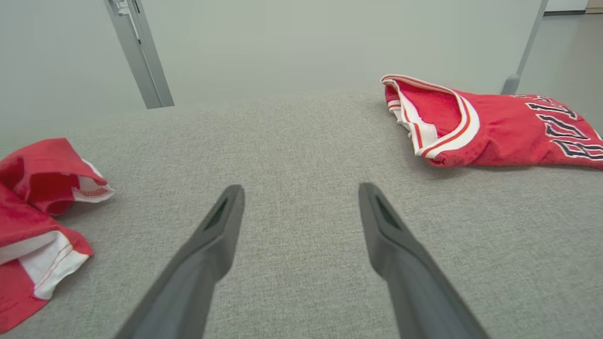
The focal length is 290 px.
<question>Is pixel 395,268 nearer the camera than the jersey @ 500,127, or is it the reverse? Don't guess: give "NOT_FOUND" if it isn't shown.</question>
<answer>pixel 395,268</answer>
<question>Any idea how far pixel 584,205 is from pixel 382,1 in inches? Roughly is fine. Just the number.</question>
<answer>24</answer>
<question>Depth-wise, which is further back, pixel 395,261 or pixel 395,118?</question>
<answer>pixel 395,118</answer>
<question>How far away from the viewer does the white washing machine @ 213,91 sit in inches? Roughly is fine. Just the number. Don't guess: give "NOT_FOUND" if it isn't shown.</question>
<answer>NOT_FOUND</answer>
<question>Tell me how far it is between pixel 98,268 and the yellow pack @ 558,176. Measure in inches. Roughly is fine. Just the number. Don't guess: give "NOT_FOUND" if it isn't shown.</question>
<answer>NOT_FOUND</answer>
